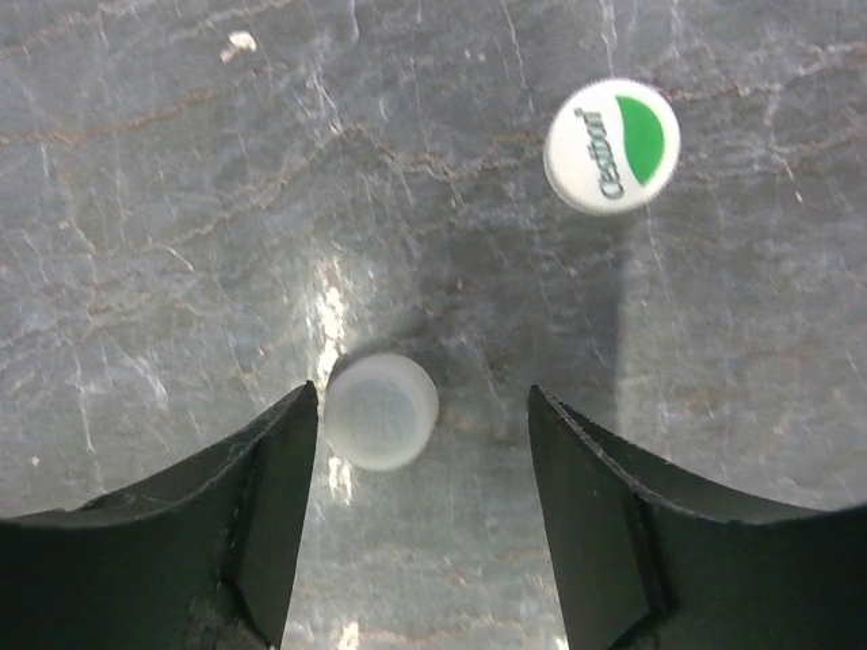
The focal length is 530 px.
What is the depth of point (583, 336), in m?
0.149
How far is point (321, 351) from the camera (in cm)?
16.0
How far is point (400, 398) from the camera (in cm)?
15.0
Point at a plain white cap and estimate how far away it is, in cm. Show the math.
Pixel: (382, 410)
Edge pixels: (380, 352), (380, 471)
Size in pixels = 471 - 352 = 119 px
Real size: about 3.4 cm
Distance from the camera = focal length * real size / size in pixels = 530 * 3.4 / 119 = 15.1 cm
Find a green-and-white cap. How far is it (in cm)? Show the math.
Pixel: (612, 144)
Edge pixels: (543, 146), (680, 146)
Size in pixels = 680 - 543 = 137 px
Real size: about 3.3 cm
Distance from the camera = focal length * real size / size in pixels = 530 * 3.3 / 137 = 12.8 cm
